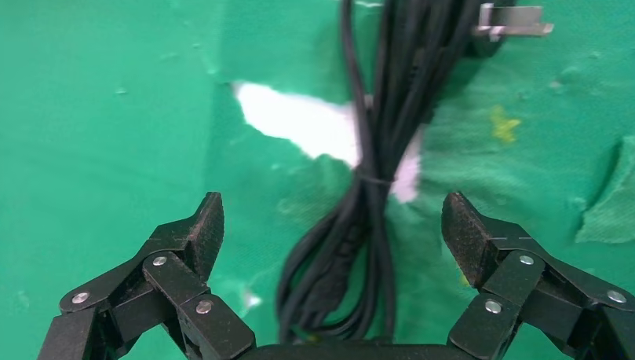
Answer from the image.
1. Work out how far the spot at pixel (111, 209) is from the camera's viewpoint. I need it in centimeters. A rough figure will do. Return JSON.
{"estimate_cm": 22}
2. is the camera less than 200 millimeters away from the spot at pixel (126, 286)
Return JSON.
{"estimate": true}
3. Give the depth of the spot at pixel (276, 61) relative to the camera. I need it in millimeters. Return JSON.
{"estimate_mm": 179}
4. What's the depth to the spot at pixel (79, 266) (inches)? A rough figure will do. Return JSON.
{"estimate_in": 9}
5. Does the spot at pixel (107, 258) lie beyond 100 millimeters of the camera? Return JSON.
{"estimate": true}
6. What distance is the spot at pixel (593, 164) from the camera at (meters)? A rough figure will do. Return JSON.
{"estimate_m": 0.15}
